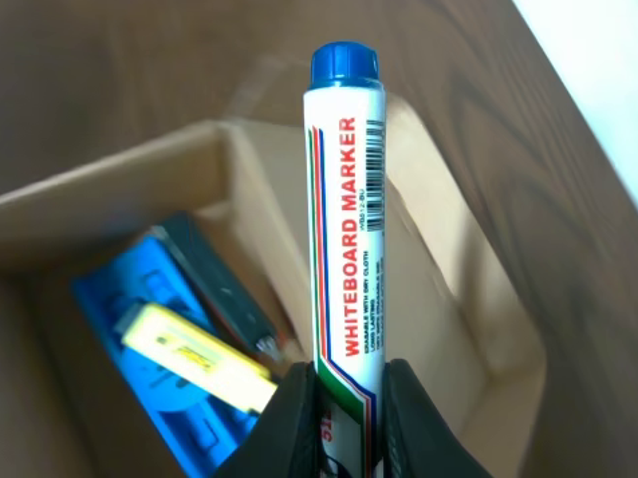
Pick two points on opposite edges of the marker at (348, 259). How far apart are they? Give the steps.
True span ≈ 1.4 cm
Opposite edges: (311, 259), (382, 259)
Span in the image = 382 − 311 = 71 px
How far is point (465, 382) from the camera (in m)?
0.305
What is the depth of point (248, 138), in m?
0.210
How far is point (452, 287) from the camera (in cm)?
31.9
